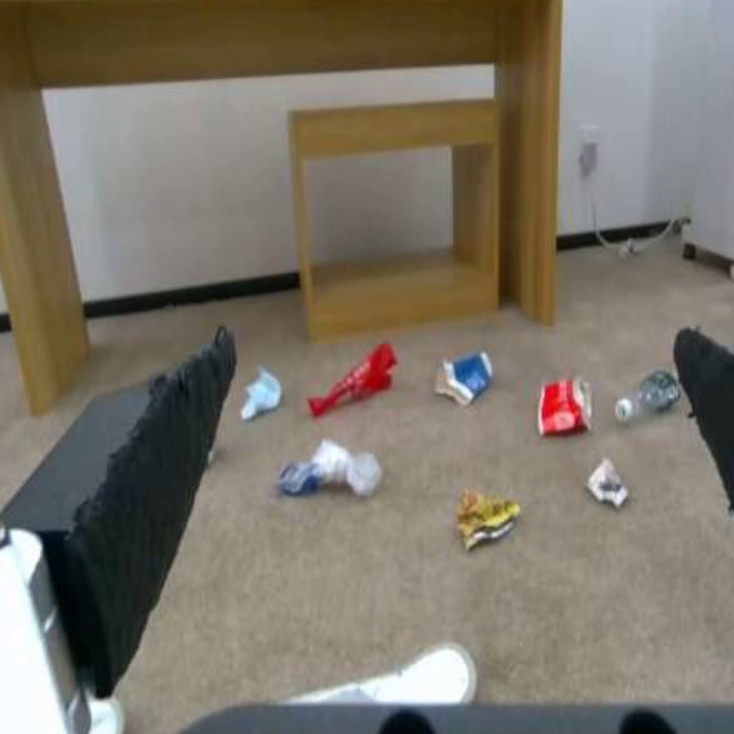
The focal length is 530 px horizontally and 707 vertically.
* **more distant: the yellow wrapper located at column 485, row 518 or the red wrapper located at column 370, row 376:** the red wrapper
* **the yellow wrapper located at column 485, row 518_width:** 8.1 centimetres
